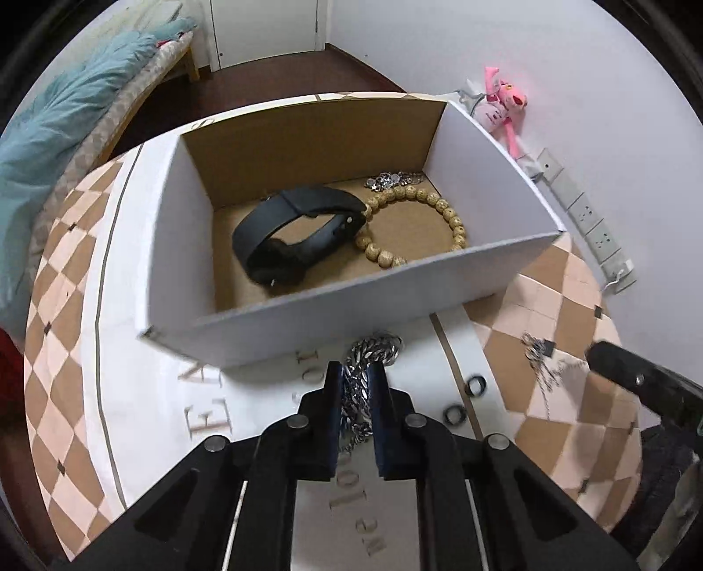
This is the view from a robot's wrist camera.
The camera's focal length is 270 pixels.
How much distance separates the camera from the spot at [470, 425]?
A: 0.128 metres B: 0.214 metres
A: 0.128 metres
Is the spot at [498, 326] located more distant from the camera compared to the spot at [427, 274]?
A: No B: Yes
B: Yes
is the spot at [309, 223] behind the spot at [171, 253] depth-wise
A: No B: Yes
B: Yes
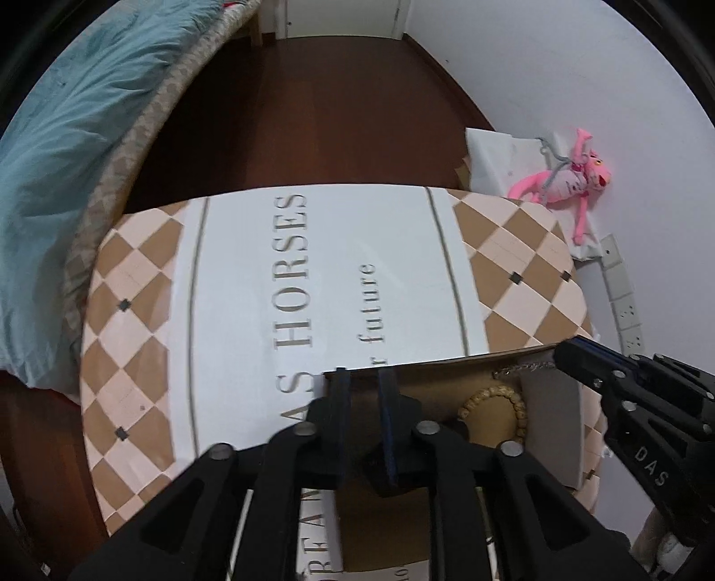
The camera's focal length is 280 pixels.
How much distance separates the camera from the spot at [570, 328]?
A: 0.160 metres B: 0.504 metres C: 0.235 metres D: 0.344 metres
C: 0.235 metres
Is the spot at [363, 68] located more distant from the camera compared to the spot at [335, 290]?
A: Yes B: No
A: Yes
